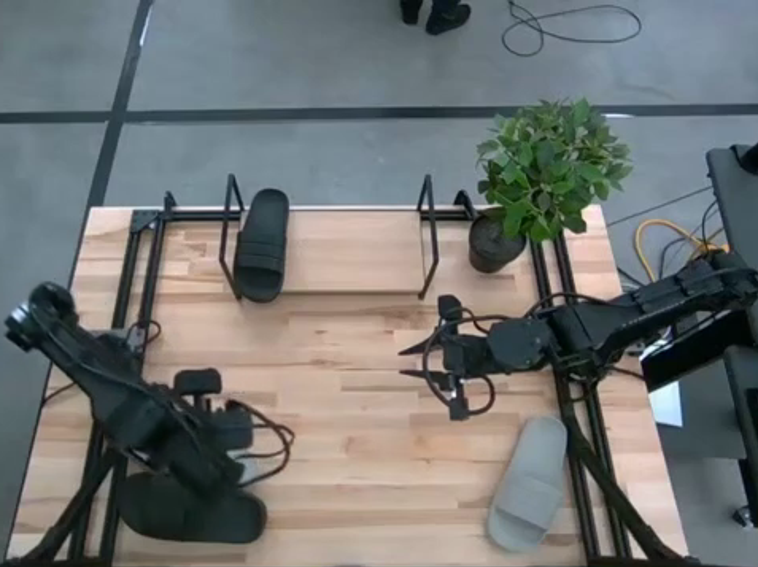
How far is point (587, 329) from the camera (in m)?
0.68
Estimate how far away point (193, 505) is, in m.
0.65
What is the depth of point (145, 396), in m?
0.53
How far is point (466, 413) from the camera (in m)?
0.71
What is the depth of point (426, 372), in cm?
75.9
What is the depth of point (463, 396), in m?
0.72
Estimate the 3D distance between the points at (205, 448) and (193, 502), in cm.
13.3
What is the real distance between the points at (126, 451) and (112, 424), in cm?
3.4
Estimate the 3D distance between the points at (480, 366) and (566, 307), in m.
0.15
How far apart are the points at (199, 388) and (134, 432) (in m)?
0.19
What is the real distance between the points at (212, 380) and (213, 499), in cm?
18.6
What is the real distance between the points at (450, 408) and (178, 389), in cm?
38.5
